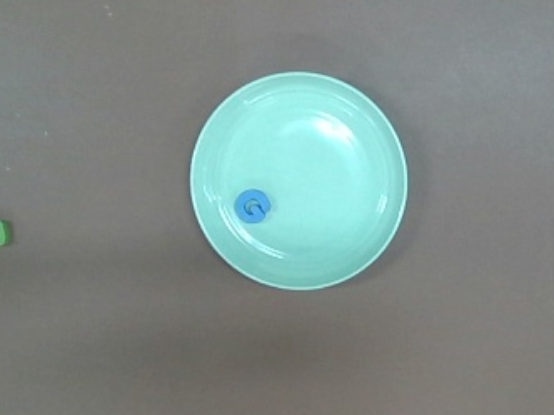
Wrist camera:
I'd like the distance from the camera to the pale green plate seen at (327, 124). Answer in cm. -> 60.5 centimetres
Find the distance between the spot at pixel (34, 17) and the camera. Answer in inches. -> 25.2 inches
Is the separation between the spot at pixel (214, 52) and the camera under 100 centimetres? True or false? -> true
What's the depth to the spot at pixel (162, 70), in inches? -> 24.7 inches
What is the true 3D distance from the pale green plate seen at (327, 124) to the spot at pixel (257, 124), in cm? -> 6.5 centimetres
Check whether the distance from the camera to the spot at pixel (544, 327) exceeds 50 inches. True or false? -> false
